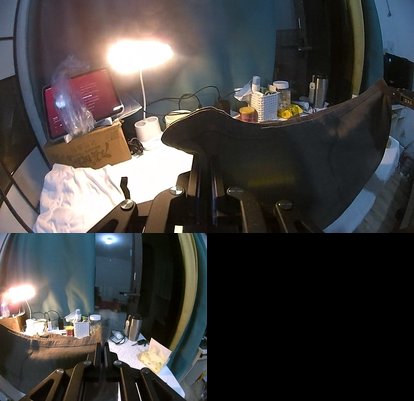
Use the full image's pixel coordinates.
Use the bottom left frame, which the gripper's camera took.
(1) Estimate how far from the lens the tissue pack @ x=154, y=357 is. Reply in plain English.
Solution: Along the camera's viewing axis, the tissue pack @ x=154, y=357 is 12.6 inches out.
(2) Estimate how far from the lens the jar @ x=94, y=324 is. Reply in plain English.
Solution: Along the camera's viewing axis, the jar @ x=94, y=324 is 20.9 inches out.
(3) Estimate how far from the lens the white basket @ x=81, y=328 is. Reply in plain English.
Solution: Along the camera's viewing axis, the white basket @ x=81, y=328 is 20.7 inches out.
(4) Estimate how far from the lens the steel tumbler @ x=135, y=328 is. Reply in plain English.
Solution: Along the camera's viewing axis, the steel tumbler @ x=135, y=328 is 20.5 inches out.
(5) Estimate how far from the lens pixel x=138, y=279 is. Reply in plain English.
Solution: Along the camera's viewing axis, pixel x=138, y=279 is 23.4 inches out.
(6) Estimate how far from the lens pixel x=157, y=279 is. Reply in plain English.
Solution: Along the camera's viewing axis, pixel x=157, y=279 is 23.7 inches out.
